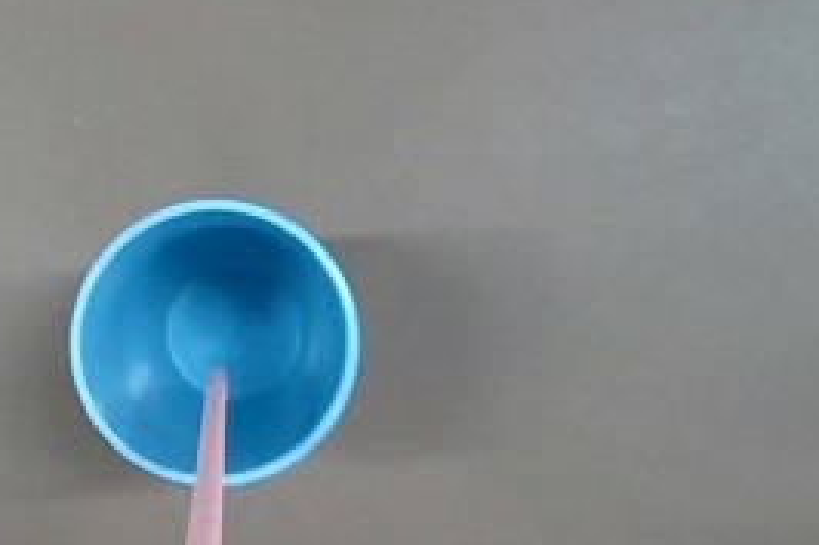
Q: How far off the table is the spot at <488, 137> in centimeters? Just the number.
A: 0.0
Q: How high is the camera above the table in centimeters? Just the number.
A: 42.9
